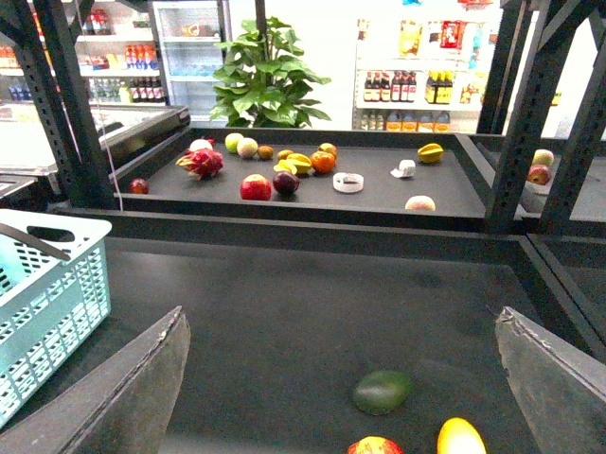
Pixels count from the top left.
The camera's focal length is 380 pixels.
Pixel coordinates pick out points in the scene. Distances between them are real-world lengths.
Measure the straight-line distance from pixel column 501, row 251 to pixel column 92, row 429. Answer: Estimated: 92.2 centimeters.
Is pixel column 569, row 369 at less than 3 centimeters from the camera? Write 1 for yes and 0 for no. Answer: 0
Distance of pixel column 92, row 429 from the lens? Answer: The camera is 6.2 centimeters from pixel column 92, row 429.
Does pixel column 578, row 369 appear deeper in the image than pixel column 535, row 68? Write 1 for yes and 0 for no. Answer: 0
